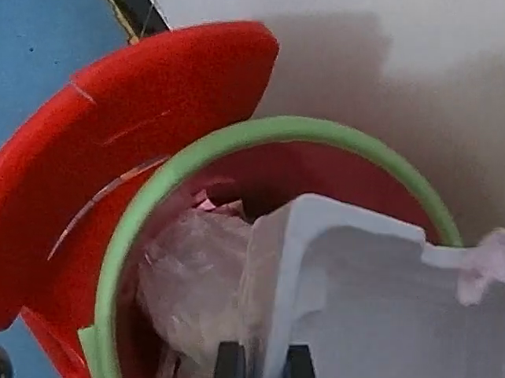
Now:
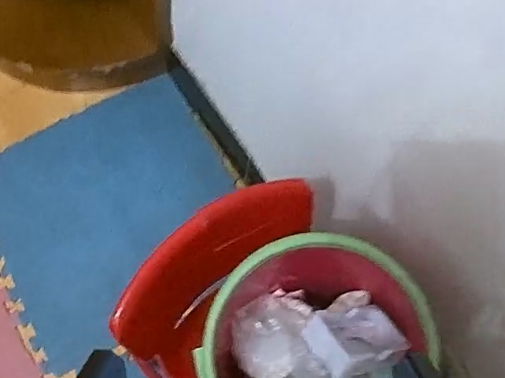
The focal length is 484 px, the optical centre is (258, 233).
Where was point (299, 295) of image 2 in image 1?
[237, 209]
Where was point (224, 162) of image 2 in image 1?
[116, 13]
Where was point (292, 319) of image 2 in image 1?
[230, 250]
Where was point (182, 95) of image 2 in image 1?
out of view
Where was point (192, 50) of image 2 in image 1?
out of view
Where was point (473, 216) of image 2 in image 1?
out of view
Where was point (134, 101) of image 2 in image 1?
out of view
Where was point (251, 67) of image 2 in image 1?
out of view
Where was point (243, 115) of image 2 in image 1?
out of view
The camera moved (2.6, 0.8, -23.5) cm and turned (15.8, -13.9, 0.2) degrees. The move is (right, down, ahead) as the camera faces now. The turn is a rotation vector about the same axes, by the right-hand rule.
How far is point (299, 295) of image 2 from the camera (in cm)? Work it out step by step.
In image 1: (237, 209)
Lens distortion: small
Without the rotation = (237, 209) rotated by (-15.8, 13.9, -0.2) degrees = (358, 346)
Parallax in x = 358 − 299 = 59 px
Pixels from centre = 358 − 258 = 100 px
Depth = (focal length × move right − pixels from centre × move ahead) ÷ parallax = (484 × 2.6 − 100 × (-23.5)) ÷ 59 = (1258.4 − (-2350)) ÷ 59 = 3608.4 ÷ 59 = 61.2 cm
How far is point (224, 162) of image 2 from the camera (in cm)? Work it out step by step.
In image 1: (116, 13)
Lens distortion: too large to triangulate
Depth by eye ≈ 104.0 cm
